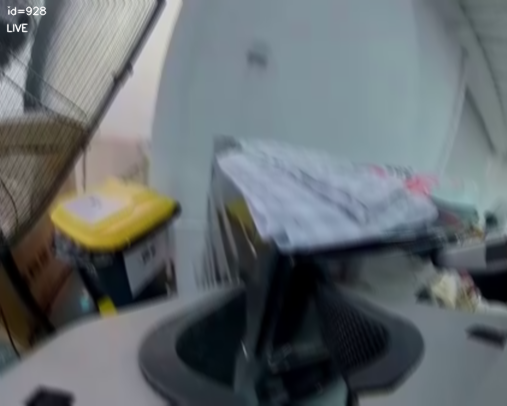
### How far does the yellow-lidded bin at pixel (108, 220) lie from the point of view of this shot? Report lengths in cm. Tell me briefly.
Approximately 50.2 cm.

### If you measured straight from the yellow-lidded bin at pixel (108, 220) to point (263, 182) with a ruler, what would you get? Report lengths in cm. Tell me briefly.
Roughly 59.9 cm.

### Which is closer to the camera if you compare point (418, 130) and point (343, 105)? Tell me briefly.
Point (343, 105), I think.

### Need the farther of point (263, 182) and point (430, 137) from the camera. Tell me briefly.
I think point (430, 137).

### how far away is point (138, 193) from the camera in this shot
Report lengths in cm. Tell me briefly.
Roughly 69.8 cm.

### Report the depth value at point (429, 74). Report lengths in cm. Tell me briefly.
I'd say 82.8 cm.

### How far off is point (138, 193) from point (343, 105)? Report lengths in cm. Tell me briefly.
~106.9 cm

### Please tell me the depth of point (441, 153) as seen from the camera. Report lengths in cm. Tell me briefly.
Maybe 122.6 cm.

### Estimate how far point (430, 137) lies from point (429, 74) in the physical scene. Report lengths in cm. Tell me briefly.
About 55.3 cm, straight-line.

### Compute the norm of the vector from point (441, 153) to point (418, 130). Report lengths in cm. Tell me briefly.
Somewhere around 62.6 cm.

